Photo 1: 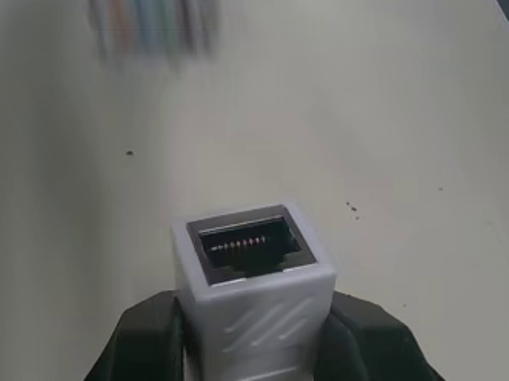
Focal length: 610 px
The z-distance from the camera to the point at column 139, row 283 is 11.2 centimetres.
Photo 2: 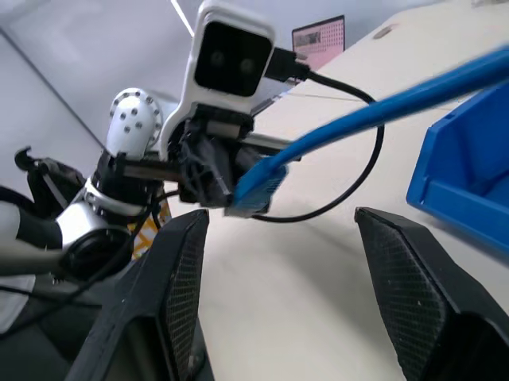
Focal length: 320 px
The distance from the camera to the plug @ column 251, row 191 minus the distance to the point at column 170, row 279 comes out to 4.8 centimetres.
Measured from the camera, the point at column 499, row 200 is 26.0 centimetres away.
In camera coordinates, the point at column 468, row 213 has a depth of 22.2 centimetres.
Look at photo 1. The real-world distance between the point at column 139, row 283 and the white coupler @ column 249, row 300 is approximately 3.8 centimetres.
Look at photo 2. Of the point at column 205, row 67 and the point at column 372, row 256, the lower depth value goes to the point at column 372, row 256.
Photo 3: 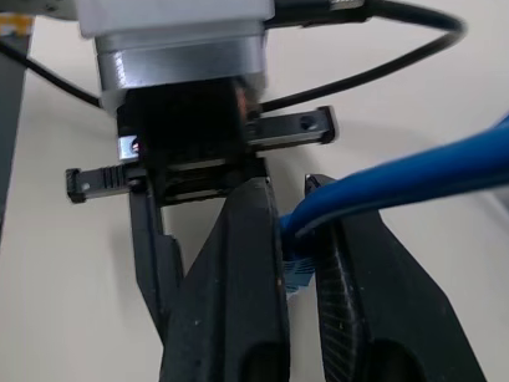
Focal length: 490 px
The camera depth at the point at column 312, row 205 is 7.4 centimetres.
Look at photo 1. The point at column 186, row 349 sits 9.1 centimetres from the camera.
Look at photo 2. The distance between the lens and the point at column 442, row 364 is 6.0 centimetres.
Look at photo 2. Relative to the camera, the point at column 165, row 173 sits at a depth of 18.3 centimetres.
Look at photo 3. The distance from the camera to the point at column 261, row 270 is 6.9 centimetres.
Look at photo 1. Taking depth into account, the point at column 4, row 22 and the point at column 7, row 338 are 8.7 centimetres apart.
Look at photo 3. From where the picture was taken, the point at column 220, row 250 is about 7.3 centimetres away.
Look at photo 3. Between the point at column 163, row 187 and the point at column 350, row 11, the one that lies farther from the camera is the point at column 163, row 187.
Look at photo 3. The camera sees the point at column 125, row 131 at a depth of 16.0 centimetres.
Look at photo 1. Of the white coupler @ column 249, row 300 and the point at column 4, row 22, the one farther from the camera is the point at column 4, row 22.
